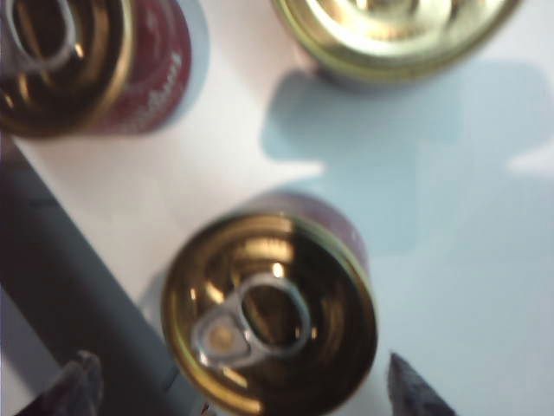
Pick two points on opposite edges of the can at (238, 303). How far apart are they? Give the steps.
Actual size ≈ 5.3 cm
Edges: (162, 303), (373, 303)
Size in the image = 373 − 162 = 211 px
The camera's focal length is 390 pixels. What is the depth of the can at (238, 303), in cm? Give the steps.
Depth = focal length × actual size / size in the image = 390 × 5.3 / 211 = 9.8 cm
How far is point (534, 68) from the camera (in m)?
0.108
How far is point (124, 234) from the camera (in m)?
0.141
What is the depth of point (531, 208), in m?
0.115
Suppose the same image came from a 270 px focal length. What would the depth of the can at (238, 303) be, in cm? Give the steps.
Depth = focal length × actual size / size in the image = 270 × 5.3 / 211 = 6.8 cm
